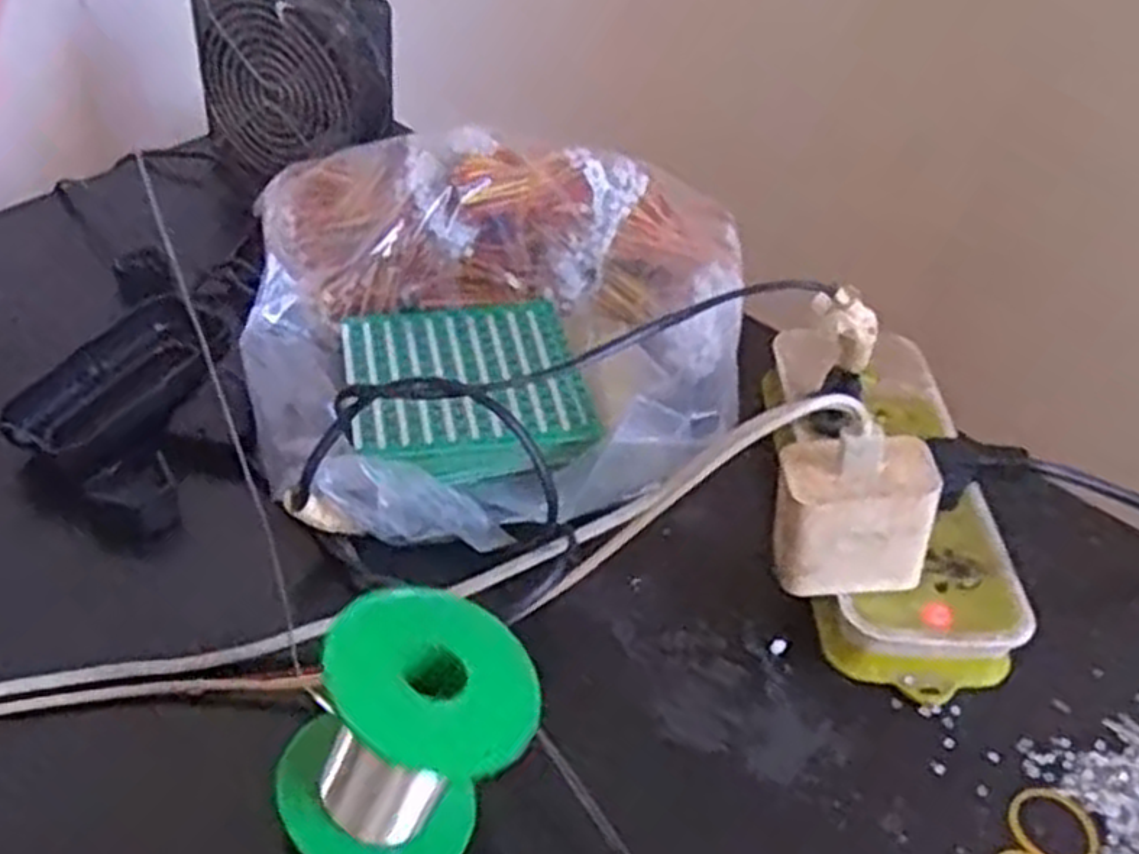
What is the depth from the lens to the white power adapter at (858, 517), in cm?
41.2
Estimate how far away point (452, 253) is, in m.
0.465
